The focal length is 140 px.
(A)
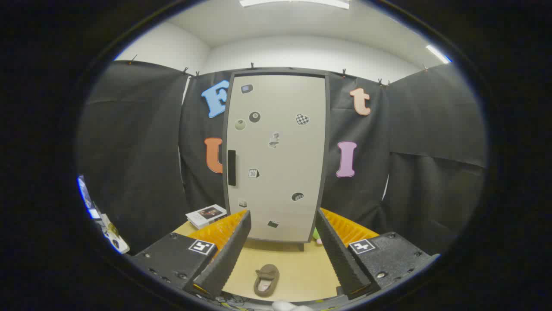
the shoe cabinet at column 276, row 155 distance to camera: 49.9 centimeters
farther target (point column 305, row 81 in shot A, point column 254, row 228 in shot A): point column 254, row 228 in shot A
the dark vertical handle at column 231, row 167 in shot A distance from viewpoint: 51.3 centimeters
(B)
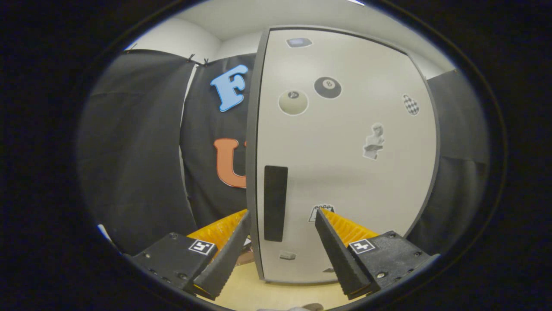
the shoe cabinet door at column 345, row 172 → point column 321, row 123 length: 9.1 centimeters
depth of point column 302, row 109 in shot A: 46.8 centimeters
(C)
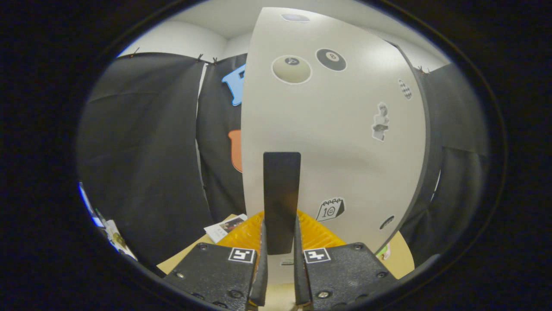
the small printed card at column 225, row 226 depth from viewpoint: 58.1 centimeters
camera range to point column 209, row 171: 88.2 centimeters
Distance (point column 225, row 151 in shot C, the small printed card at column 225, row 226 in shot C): 50.3 centimeters
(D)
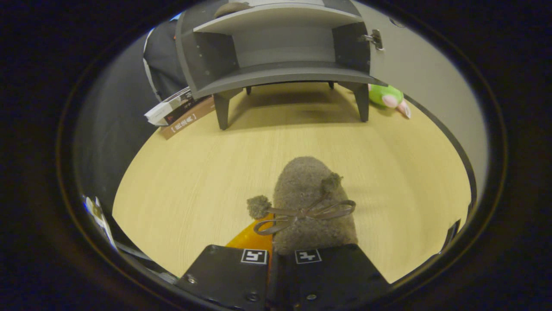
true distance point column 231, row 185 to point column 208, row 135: 19.9 centimeters
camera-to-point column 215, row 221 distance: 16.6 centimeters
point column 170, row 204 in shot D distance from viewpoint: 19.5 centimeters
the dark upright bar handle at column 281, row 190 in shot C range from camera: 12.5 centimeters
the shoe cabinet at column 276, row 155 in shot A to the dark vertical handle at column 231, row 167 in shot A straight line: 17.7 centimeters
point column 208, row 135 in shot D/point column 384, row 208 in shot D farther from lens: point column 208, row 135 in shot D
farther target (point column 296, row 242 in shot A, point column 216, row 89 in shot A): point column 216, row 89 in shot A
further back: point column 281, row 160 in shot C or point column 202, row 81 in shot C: point column 202, row 81 in shot C
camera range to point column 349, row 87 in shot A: 96.7 centimeters
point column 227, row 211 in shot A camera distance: 54.4 centimeters
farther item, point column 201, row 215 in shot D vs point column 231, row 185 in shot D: point column 231, row 185 in shot D
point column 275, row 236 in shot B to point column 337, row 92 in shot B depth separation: 4.3 centimeters
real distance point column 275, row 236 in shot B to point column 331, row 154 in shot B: 19.1 centimeters
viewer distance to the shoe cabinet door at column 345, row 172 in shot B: 19.7 centimeters
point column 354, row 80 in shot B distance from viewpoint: 17.3 centimeters
